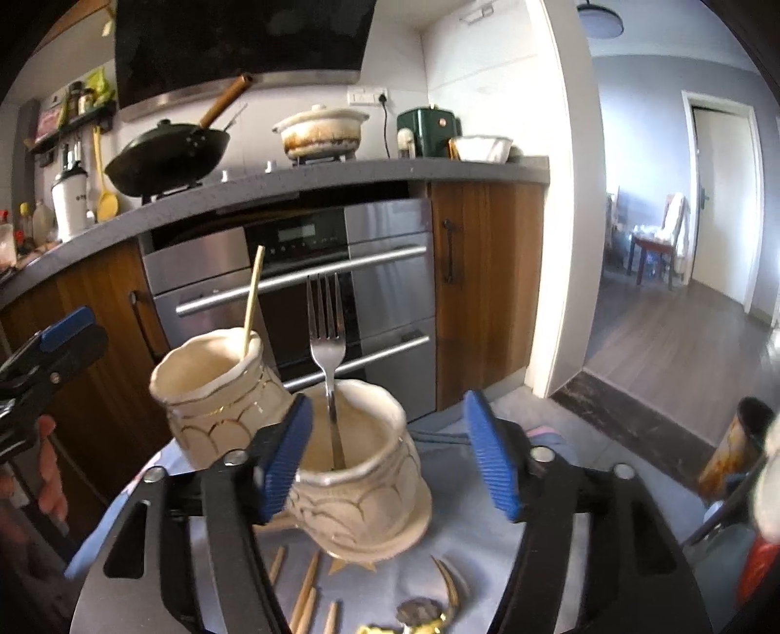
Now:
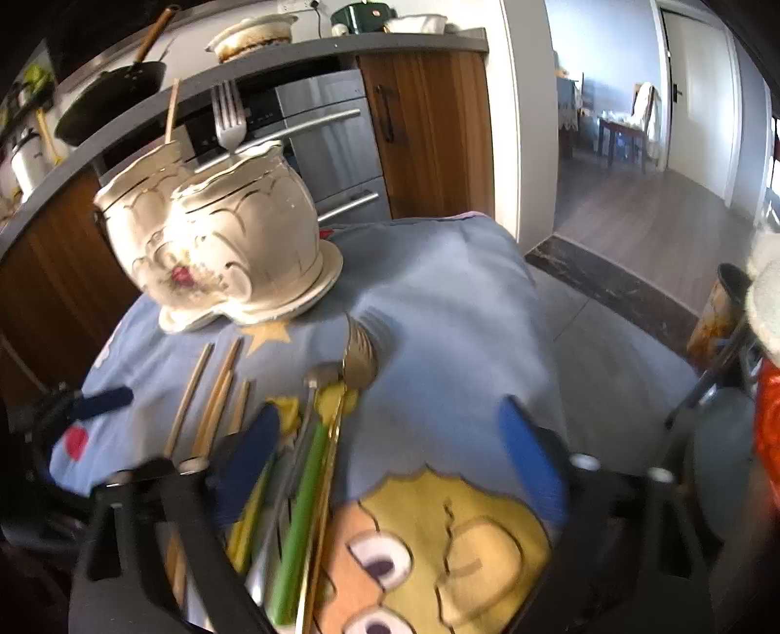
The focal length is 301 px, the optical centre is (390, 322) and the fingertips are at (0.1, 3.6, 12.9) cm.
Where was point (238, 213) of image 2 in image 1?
[360, 505]
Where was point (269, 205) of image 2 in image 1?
[394, 498]
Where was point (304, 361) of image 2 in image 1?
[394, 596]
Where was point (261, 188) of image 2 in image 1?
[387, 482]
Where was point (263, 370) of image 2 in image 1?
[349, 594]
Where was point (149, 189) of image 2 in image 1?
[230, 420]
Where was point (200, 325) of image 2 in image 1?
[275, 530]
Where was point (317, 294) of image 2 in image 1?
[410, 544]
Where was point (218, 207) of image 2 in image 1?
[339, 496]
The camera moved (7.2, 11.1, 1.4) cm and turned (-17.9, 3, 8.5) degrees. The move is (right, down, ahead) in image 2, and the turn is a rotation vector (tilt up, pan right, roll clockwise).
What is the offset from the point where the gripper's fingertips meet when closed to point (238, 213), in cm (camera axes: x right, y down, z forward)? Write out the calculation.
In image 1: (360, 505)
Lens distortion: too large to triangulate
Depth ≈ 14.2 cm
Right of the camera ≈ -8.4 cm
Down from the camera ≈ -6.0 cm
From the fingertips = (right, down, depth) - fingertips = (-8.4, -6.0, 14.2) - (0.1, 3.6, 12.9) = (-8.5, -9.6, 1.3) cm
Between the fingers? no
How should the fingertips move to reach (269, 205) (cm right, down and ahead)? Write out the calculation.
In image 1: (394, 498)
Lens distortion: too large to triangulate
Depth ≈ 15.1 cm
Right of the camera ≈ -6.8 cm
Down from the camera ≈ -6.6 cm
From the fingertips = (right, down, depth) - fingertips = (-6.8, -6.6, 15.1) - (0.1, 3.6, 12.9) = (-6.9, -10.2, 2.2) cm
Between the fingers? no
